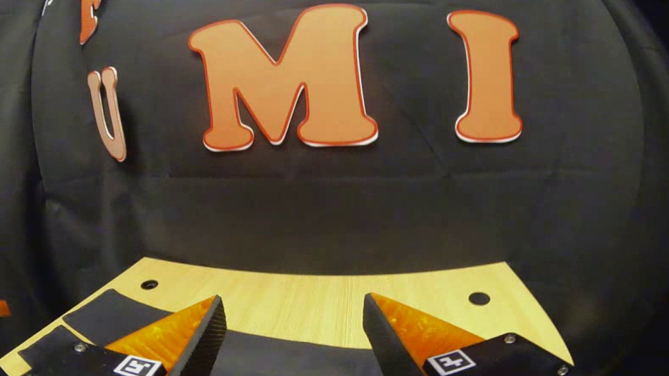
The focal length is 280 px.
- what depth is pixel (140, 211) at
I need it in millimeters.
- 603 mm or so.
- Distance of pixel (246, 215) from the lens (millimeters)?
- It's about 595 mm away.
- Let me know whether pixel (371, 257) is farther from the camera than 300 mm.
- yes
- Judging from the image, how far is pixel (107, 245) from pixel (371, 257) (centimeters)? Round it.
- I'd say 83 cm.
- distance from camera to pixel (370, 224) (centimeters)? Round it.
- That's 59 cm.
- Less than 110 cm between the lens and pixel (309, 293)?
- yes
